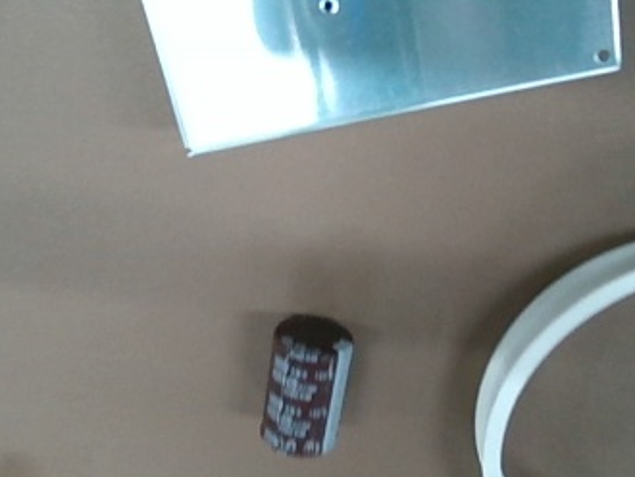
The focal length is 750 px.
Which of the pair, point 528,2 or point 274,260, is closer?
point 528,2

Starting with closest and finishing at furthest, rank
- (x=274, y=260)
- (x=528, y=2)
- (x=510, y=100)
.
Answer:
(x=528, y=2) → (x=510, y=100) → (x=274, y=260)

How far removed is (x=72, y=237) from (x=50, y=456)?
0.343ft

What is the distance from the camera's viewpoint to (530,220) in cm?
27.1

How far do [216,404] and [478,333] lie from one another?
111mm

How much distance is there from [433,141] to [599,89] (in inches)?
2.29

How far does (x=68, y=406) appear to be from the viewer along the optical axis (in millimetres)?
311

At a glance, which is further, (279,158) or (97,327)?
(97,327)

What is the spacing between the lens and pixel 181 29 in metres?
0.215

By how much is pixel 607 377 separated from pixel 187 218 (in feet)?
0.577

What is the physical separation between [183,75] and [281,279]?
9.4 cm

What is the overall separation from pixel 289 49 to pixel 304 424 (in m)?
0.135

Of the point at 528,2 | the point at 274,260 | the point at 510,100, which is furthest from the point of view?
the point at 274,260

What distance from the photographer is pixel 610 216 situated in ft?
0.880

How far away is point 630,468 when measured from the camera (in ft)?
1.006

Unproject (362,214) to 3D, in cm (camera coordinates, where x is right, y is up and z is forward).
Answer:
(1.7, 0.9, 27.4)

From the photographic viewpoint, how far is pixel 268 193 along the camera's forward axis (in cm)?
27.3

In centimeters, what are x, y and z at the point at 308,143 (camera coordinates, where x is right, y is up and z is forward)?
(-0.3, 3.3, 26.5)

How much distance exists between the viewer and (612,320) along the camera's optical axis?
283 mm

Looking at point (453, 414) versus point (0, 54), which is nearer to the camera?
point (0, 54)

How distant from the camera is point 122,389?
1.005 ft

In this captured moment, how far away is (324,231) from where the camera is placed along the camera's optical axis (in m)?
0.277

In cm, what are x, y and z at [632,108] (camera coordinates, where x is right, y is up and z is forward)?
(10.8, 4.4, 25.4)
